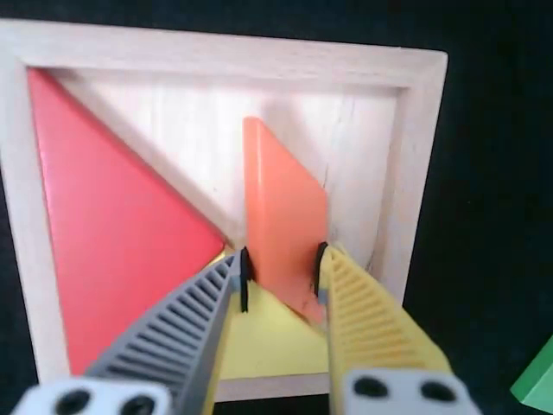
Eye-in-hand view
Which is closer to where the photo was taken from, point (298, 111) or the yellow triangle at pixel (269, 338)?
point (298, 111)
Say the depth of the large red triangle at pixel (104, 234). (in centimetres) Just the number.
12
Range to the square wooden tray at pixel (217, 52), in centimetres? Just the number.
11
